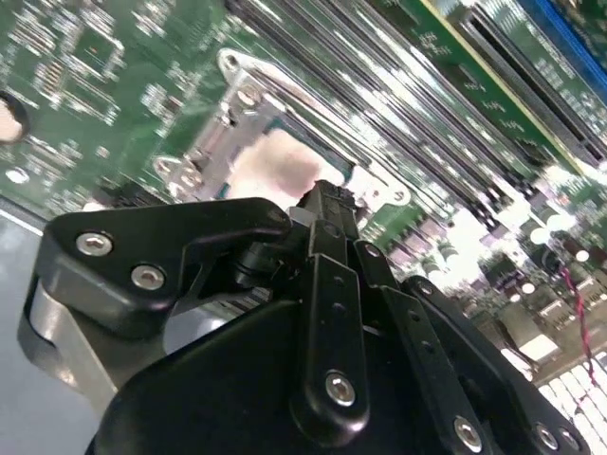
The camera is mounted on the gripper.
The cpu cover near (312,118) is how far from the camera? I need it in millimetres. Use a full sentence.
Relative to the camera, the cpu cover near (312,118) sits at a depth of 156 millimetres.

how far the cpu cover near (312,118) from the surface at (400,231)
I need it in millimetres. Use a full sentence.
The vector from the cpu cover near (312,118) to the surface at (400,231) has a length of 72 millimetres.

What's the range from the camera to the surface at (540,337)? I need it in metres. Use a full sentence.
In camera coordinates, the surface at (540,337) has a depth of 0.186 metres.

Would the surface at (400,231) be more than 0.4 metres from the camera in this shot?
no

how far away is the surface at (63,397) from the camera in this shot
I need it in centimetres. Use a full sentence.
Relative to the camera, the surface at (63,397) sits at a depth of 26.9 centimetres.

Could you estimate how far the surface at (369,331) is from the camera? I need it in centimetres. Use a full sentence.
Relative to the camera, the surface at (369,331) sits at a depth of 9.2 centimetres.

